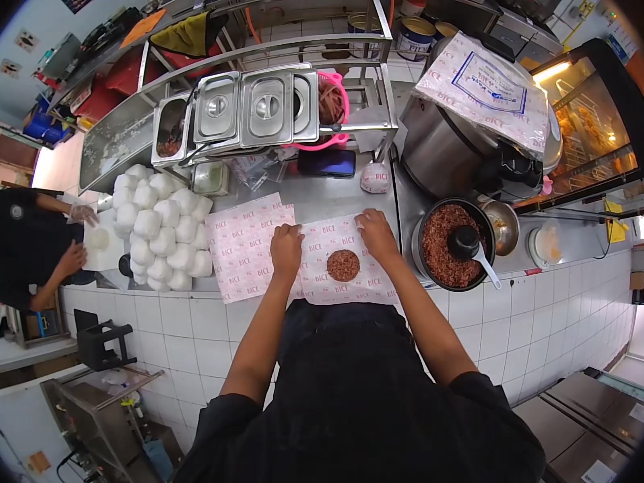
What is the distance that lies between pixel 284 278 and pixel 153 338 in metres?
1.75

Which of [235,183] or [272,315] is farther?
[235,183]

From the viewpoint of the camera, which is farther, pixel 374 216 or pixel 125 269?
pixel 125 269

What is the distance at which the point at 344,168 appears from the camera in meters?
0.76

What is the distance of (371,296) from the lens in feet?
2.14

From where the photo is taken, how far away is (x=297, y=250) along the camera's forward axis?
61.9cm

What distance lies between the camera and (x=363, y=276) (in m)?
0.68

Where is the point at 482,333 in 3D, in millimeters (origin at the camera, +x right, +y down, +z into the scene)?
(1178, 663, 1431)

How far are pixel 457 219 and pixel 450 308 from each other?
1107mm

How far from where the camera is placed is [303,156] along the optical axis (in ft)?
2.42

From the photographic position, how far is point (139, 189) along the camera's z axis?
58.6 cm

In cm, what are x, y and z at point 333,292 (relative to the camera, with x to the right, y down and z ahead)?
(3.2, 13.7, 66.0)

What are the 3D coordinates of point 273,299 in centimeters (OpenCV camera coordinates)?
(-10.3, 12.4, 51.2)

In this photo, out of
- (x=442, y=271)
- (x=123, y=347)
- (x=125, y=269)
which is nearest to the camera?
(x=442, y=271)

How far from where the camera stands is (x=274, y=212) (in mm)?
703

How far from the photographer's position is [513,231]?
62.6 centimetres

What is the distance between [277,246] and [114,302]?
2.06m

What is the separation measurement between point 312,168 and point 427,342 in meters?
0.58

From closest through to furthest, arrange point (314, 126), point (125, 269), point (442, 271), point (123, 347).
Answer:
point (314, 126), point (442, 271), point (125, 269), point (123, 347)

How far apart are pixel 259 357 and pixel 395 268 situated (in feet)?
1.13

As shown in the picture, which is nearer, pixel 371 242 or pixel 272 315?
pixel 272 315

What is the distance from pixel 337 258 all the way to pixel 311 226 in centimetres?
12.5

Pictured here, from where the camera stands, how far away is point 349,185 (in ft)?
2.30
